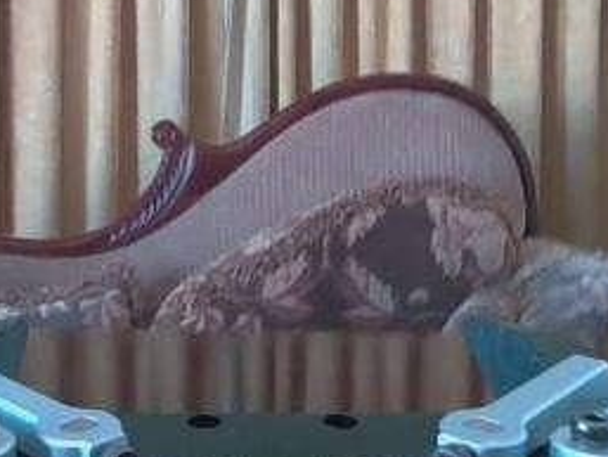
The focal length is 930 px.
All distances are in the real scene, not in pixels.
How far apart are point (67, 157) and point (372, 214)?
3.537ft

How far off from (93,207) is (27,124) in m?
0.295

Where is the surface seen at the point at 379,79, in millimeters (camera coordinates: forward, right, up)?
(2065, 167, 334)

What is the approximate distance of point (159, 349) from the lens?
79.1 cm

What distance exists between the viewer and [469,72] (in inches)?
103.26

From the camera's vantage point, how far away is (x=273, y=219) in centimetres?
197.2

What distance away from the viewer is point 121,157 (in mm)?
2547

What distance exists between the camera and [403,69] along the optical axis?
2.610 m

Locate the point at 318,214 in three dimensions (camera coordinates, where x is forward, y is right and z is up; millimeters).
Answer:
(1822, 25, 31)

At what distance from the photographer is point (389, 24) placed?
2.595 meters

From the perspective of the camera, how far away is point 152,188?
6.686ft

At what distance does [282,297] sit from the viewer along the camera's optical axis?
1.791 m

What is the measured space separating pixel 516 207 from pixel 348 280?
19.20 inches

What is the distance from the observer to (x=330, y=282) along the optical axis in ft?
5.893

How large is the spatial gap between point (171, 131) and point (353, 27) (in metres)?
0.814

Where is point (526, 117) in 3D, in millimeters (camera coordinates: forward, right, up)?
(2638, 615, 315)

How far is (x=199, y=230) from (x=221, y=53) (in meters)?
0.711
